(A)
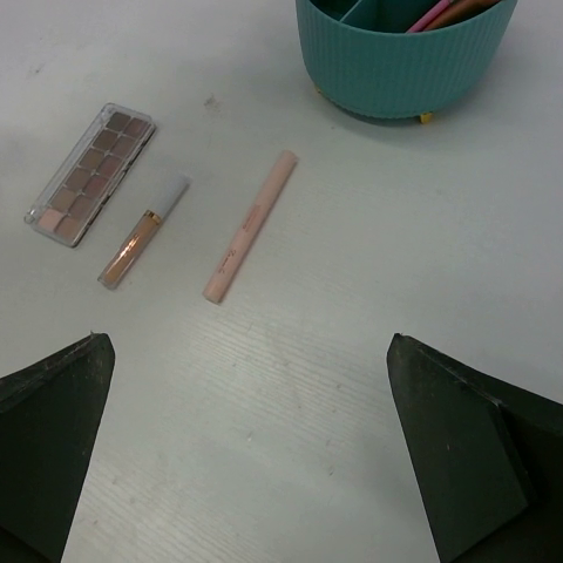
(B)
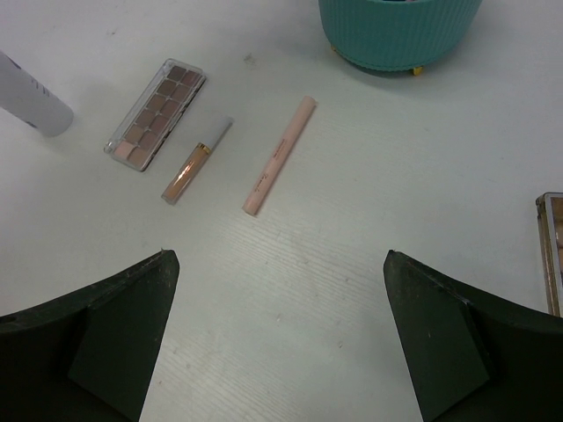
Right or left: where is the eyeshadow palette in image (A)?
Left.
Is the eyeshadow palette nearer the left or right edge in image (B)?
Left.
